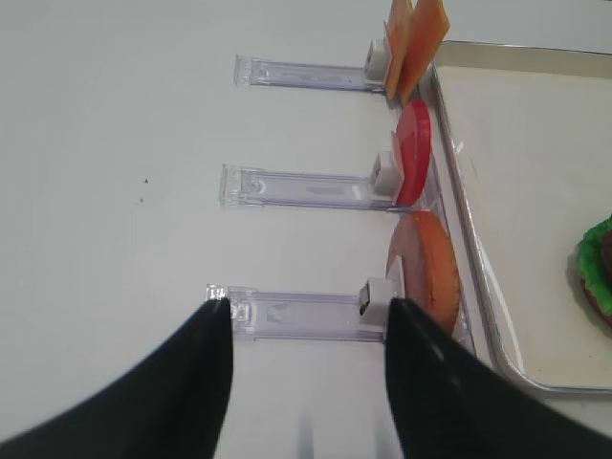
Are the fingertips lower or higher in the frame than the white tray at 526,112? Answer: Lower.
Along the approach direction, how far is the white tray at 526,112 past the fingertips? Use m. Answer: Roughly 0.38 m.
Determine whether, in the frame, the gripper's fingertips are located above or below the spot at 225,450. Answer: Above.
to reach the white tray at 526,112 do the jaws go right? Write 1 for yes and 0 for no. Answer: 1
